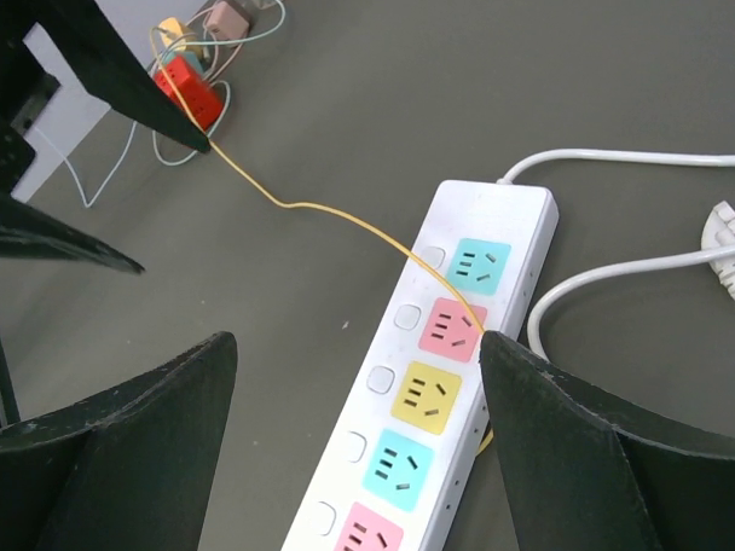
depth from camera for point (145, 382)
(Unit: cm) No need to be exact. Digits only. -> 10
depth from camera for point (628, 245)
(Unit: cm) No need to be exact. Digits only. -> 28
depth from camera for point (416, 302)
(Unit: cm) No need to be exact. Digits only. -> 29
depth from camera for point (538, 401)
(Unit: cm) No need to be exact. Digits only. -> 10
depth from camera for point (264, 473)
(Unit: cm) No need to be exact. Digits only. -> 33
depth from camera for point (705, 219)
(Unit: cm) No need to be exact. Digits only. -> 27
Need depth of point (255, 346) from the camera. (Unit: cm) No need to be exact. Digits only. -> 38
